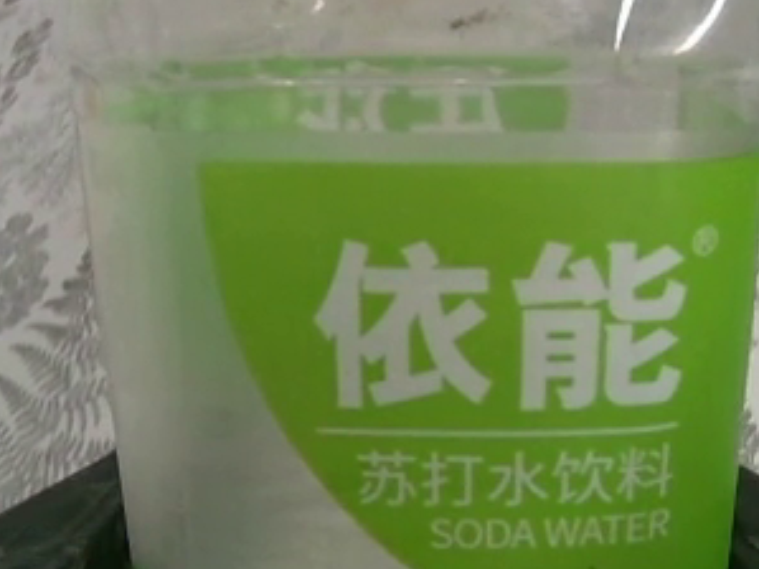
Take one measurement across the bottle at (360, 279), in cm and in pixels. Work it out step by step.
Physical size ≈ 5.0 cm
Edge pixels: (95, 279), (752, 279)
Apparent size = 752 − 95 = 657 px
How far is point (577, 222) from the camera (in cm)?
6.5
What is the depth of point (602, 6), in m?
0.064
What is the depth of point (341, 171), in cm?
6.5
